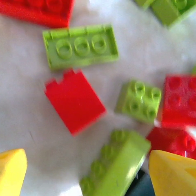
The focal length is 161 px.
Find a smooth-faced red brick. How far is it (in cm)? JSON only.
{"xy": [74, 106], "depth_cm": 11.7}
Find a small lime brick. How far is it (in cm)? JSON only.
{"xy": [138, 101], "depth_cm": 13.8}
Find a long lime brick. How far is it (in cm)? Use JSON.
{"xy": [115, 163], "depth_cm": 11.8}
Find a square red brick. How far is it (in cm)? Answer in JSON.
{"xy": [184, 100], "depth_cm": 14.0}
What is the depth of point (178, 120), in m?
0.15
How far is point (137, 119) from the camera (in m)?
0.16
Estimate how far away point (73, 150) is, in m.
0.14
